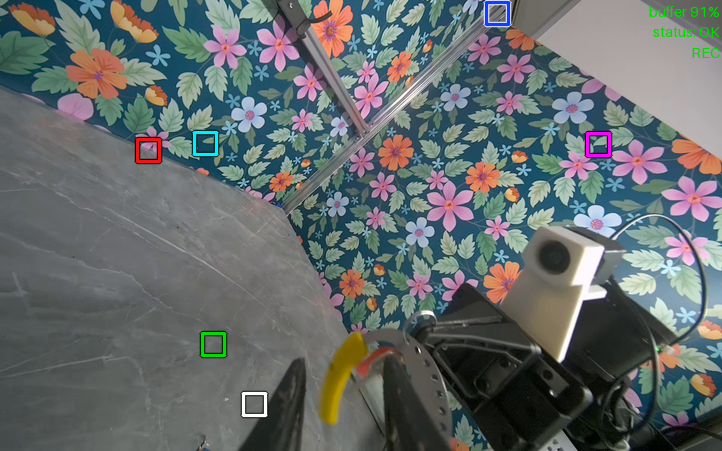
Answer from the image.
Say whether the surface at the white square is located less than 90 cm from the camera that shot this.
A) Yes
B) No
A)
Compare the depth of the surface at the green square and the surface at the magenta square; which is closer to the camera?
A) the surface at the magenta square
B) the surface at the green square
B)
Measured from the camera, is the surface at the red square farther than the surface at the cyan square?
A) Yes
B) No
B)
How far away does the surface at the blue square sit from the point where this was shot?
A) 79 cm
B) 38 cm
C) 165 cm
A)
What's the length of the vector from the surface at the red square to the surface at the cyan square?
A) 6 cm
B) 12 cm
B)
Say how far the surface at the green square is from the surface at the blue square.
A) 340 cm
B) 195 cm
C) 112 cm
C)
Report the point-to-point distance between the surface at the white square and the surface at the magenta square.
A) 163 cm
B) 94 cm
B)
